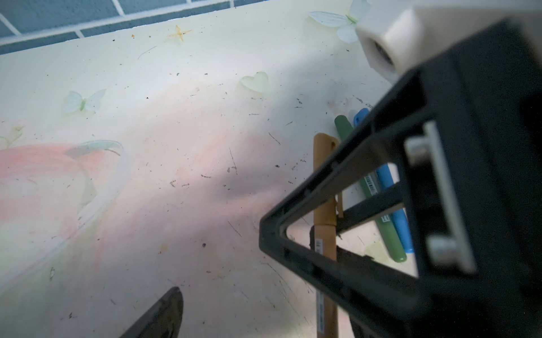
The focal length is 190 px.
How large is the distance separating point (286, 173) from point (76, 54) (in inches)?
11.99

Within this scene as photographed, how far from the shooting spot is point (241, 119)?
0.685 feet

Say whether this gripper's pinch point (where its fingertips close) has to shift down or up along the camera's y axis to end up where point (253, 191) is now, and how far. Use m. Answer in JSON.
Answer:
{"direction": "up", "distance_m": 0.045}

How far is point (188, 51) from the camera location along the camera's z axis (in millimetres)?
249

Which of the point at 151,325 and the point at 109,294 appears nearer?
the point at 151,325

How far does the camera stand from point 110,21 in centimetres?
25.9

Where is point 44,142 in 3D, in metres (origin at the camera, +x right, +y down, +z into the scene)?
(-0.226, -0.042, 0.195)

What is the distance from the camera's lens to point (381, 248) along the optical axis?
15.8cm

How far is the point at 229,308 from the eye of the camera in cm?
14.1

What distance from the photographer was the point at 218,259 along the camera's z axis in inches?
6.07

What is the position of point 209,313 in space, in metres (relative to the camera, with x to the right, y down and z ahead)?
(-0.040, 0.088, 0.140)

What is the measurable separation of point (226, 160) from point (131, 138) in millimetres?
104

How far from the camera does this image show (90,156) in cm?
19.0

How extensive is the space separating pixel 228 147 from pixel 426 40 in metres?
0.159

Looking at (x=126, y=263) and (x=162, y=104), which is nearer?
(x=126, y=263)

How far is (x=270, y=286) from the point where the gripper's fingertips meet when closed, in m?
0.058

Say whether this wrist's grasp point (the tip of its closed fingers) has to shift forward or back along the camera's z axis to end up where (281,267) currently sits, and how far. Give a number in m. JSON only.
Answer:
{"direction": "forward", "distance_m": 0.058}

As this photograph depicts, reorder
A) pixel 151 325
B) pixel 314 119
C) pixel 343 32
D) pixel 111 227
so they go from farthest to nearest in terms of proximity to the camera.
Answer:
pixel 343 32 > pixel 314 119 > pixel 111 227 > pixel 151 325

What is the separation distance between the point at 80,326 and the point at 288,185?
18.8cm

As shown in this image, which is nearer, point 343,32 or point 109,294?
point 109,294

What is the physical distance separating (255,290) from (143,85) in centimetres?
24.5

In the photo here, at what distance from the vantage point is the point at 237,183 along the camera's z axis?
0.591 ft

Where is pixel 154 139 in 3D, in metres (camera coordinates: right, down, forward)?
(-0.114, -0.045, 0.198)

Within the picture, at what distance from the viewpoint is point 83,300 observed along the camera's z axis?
14.3 cm

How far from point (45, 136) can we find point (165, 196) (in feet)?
0.494

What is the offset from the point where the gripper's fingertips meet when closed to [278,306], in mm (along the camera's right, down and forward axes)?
(12, 34, 48)

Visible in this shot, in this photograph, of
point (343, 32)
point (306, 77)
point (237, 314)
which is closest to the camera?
point (237, 314)
